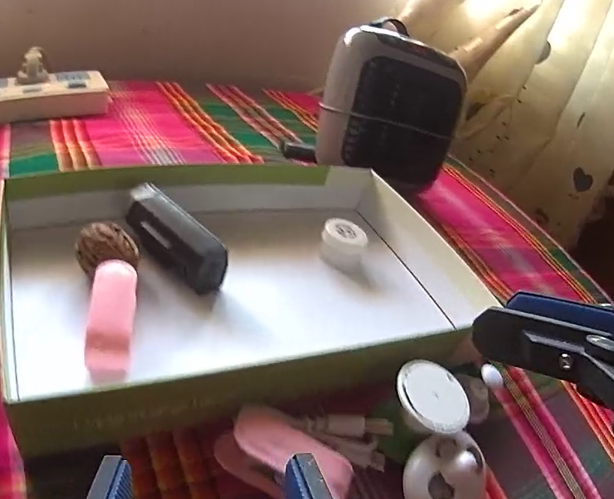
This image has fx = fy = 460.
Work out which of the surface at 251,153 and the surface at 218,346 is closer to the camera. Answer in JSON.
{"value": "surface at 218,346"}

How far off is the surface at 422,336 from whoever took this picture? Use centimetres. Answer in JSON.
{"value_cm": 19.1}

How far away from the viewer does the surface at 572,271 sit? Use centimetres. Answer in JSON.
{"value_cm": 43.3}

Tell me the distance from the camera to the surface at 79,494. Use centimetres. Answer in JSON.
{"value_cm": 12.4}

